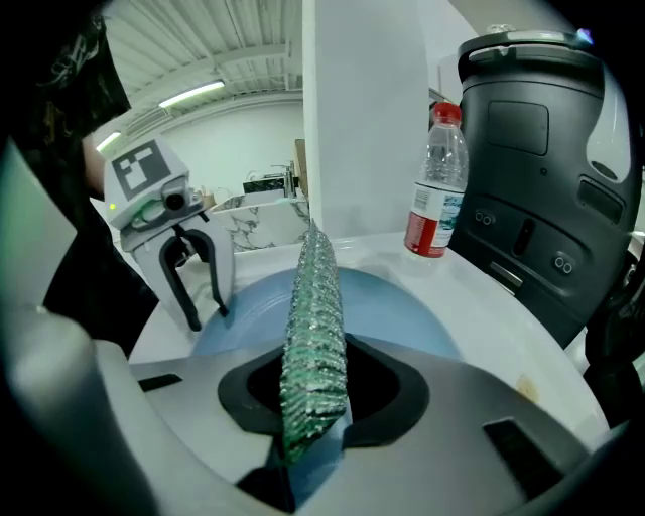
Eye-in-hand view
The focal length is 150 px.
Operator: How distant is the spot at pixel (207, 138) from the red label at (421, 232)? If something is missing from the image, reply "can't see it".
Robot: Around 4.472 metres, point to point.
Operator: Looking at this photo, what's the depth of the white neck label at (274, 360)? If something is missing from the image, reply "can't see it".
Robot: can't see it
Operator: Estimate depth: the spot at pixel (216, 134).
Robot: 2.392 metres or so.
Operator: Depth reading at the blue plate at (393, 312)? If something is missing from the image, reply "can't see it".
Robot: The camera is 0.167 metres from the blue plate at (393, 312).
